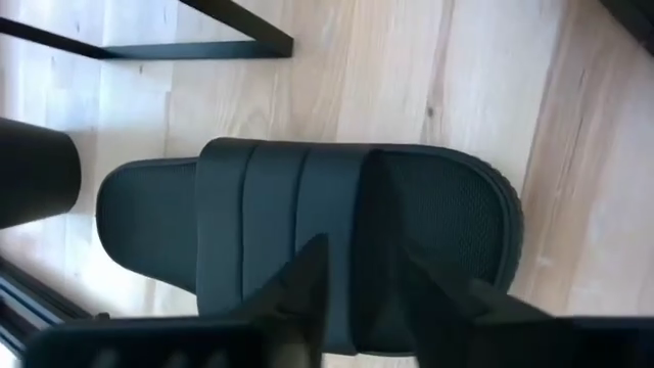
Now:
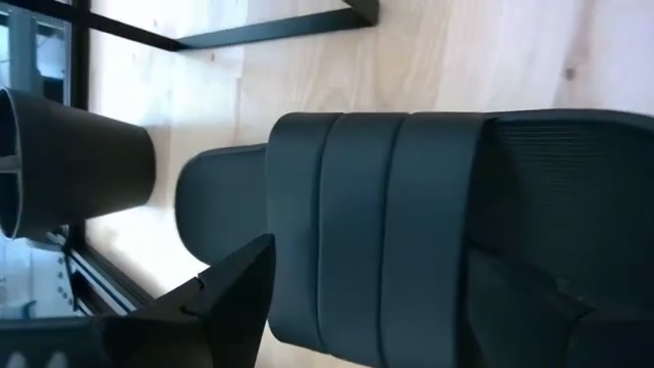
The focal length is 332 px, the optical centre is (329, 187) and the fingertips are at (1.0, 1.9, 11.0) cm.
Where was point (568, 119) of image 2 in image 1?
[423, 153]
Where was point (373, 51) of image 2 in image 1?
[288, 79]
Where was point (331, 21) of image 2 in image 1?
[252, 50]
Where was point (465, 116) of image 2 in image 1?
[354, 147]
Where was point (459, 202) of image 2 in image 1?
[348, 218]
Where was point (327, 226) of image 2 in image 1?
[249, 236]
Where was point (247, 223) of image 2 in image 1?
[175, 233]
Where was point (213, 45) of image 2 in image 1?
[142, 57]
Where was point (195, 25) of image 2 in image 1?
[123, 34]
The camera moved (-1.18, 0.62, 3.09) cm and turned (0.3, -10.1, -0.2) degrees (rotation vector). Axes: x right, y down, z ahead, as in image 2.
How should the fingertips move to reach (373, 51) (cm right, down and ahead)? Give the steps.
Match in image 1: (288, 79)
Lens distortion: small
With the camera's turn undone = (288, 79) rotated by (-0.3, 10.1, 0.2) degrees = (347, 82)
Shift in y = 82 - 51 = 31 px
Pixels from centre = 82 - 187 = -105 px
Depth = (focal length × move down - pixels from centre × move ahead) / shift = (332 × 0.62 - (-105) × 3.09) / 31 = (205.84 - (-324.45)) / 31 = 530.29 / 31 = 17.1 cm
Right of the camera = (x - centre x) × depth / focal length = (373 - 329) × 17.1 / 332 = 2.3 cm
Down from the camera = (y - centre y) × depth / focal length = (51 - 187) × 17.1 / 332 = -7.0 cm
From the fingertips = (right, down, depth) - fingertips = (2.3, -7.0, 17.1) - (1.0, 1.9, 11.0) = (1.3, -8.9, 6.1) cm
If I closed now, would that point be between the fingertips? no
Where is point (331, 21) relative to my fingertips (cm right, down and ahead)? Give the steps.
Match in image 1: (252, 50)
Lens distortion: small
With the camera's turn undone = (252, 50) rotated by (-0.3, 10.1, 0.2) degrees = (312, 55)
Shift in y = 55 - 21 = 34 px
Pixels from centre = 55 - 187 = -132 px
Depth = (focal length × move down - pixels from centre × move ahead) / shift = (332 × 0.62 - (-132) × 3.09) / 34 = (205.84 - (-407.88)) / 34 = 613.72 / 34 = 18.1 cm
Right of the camera = (x - centre x) × depth / focal length = (331 - 329) × 18.1 / 332 = 0.1 cm
Down from the camera = (y - centre y) × depth / focal length = (21 - 187) × 18.1 / 332 = -9.1 cm
From the fingertips = (right, down, depth) - fingertips = (0.1, -9.1, 18.1) - (1.0, 1.9, 11.0) = (-0.9, -11.0, 7.1) cm
If I closed now, would that point be between the fingertips? no
